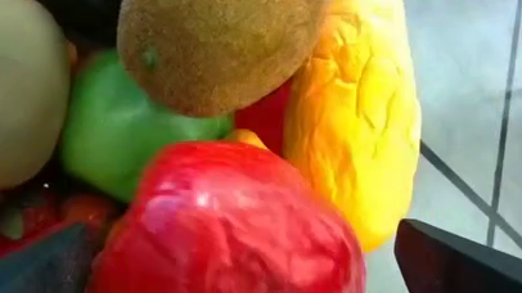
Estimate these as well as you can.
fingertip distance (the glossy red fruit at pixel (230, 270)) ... 0.7 inches
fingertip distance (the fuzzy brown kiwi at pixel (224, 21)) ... 2.4 inches
